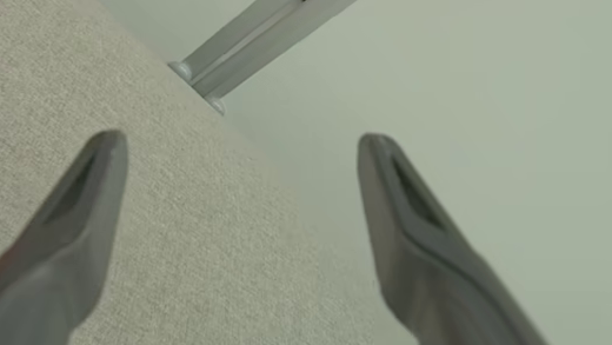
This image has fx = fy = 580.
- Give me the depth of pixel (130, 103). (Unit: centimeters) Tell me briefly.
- 35.6 cm.
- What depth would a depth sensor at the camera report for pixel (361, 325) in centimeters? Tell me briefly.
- Somewhere near 46.7 cm.
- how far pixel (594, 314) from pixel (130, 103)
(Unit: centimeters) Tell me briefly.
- Roughly 107.3 cm in a straight line.
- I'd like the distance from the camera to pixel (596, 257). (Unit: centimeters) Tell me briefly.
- About 105.8 cm from the camera.
